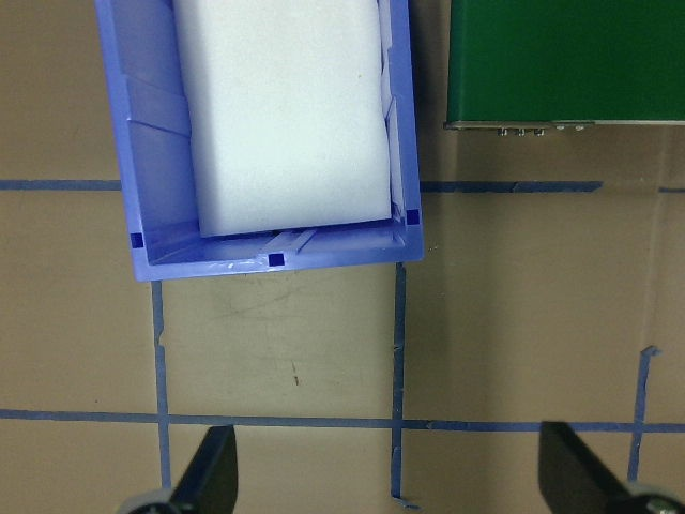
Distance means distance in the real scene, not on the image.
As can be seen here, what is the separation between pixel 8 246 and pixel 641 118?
587 millimetres

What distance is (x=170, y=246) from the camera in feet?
1.254

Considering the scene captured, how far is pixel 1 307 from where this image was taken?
508mm

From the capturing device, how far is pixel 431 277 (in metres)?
0.480

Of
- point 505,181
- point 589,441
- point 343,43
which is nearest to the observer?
point 343,43

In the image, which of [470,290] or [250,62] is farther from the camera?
[470,290]

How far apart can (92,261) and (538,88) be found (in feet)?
1.439

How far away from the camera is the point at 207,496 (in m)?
0.112

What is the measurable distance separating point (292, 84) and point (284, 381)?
0.288 metres

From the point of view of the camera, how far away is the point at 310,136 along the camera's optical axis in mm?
426

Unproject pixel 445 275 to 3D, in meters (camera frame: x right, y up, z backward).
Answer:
(0.096, -0.018, -0.479)

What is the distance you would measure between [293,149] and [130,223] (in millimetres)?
152

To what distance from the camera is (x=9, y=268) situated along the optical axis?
501 millimetres

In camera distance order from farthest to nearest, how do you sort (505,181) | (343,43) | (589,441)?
(589,441)
(505,181)
(343,43)

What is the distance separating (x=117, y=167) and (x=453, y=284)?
34.4 cm

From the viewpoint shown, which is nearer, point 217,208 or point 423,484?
point 217,208

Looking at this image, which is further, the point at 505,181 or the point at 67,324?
the point at 67,324

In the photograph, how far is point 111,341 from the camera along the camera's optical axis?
20.01 inches

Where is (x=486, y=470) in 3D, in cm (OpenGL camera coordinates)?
(14.4, -22.0, -51.0)

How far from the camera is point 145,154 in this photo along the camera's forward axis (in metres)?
0.352

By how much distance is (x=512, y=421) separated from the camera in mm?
500

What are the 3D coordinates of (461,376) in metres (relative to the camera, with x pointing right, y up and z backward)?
(0.115, -0.119, -0.495)

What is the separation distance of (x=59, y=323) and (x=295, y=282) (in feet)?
0.820
